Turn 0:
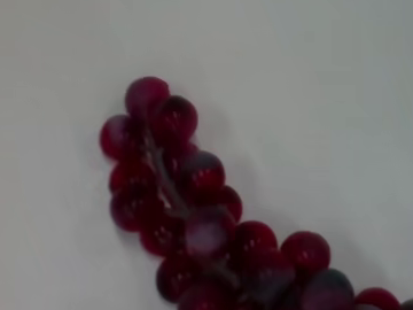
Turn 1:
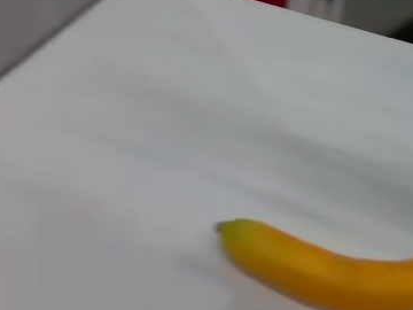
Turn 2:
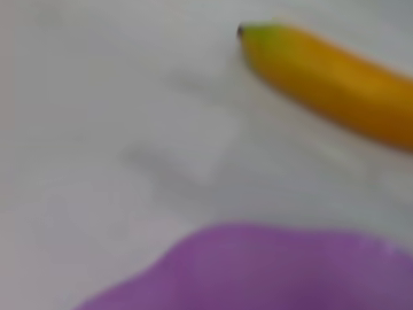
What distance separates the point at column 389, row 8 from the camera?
~46.5 centimetres

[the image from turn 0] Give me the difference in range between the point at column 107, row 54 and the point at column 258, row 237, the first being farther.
~4.1 centimetres

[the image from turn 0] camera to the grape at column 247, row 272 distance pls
~22.4 centimetres

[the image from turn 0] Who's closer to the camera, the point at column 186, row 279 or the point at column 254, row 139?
the point at column 186, row 279

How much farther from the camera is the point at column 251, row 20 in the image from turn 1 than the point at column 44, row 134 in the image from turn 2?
40.7 centimetres

